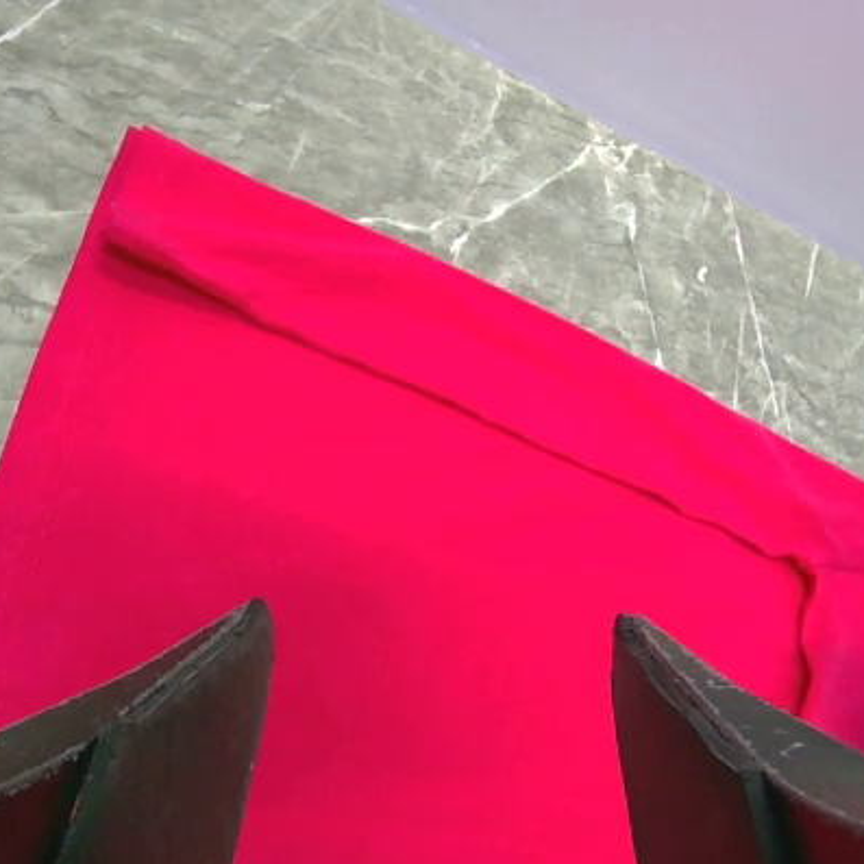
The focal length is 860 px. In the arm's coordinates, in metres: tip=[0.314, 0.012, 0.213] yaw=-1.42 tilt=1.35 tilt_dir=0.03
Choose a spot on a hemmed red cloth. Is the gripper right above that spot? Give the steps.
Hemmed red cloth: at (281, 408)
Going straight down, the gripper lands at: (194, 776)
Gap right in the picture ≈ 0.012 m
Gap up in the picture ≈ 0.158 m
Picture right, in the arm's axes = (cos(yaw), sin(yaw)) = (cos(-1.42), sin(-1.42)) = (0.150, -0.989)
Picture up, in the arm's axes = (-sin(yaw), cos(yaw)) = (0.989, 0.150)
Move = gap right * picture right + gap up * picture up = 0.012 * (0.150, -0.989) + 0.158 * (0.989, 0.150) = (0.158, 0.012) m
Goal = tip + move = (0.314, 0.012) + (0.158, 0.012) = (0.472, 0.024) m
Distance to move = sqrt(0.158^2 + 0.012^2) = 0.158 m
Lined up (within 0.02 m)? 0.158 >= 0.02, so no
